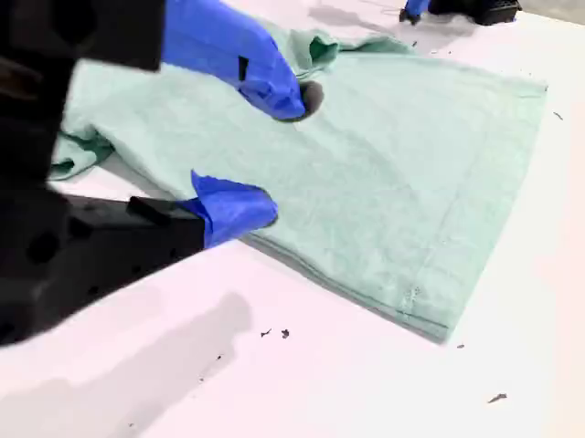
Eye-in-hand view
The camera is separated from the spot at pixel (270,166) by 224 millimeters.
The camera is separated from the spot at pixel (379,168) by 228 millimeters.
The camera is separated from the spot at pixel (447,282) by 180 millimeters.
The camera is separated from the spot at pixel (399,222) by 202 millimeters.
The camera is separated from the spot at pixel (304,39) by 300 millimeters.
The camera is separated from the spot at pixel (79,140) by 228 millimeters.
